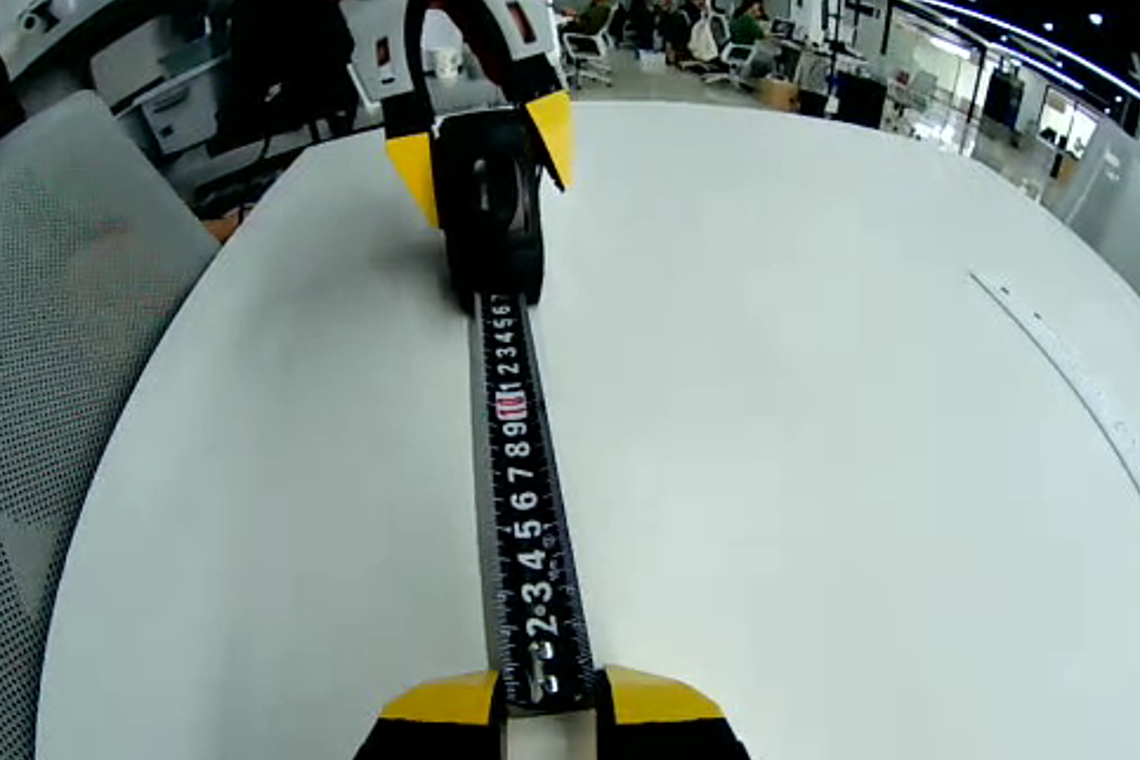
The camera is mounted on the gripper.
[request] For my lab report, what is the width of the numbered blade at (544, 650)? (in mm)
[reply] approximately 25 millimeters
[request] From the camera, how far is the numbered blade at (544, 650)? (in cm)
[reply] approximately 11.5 centimeters
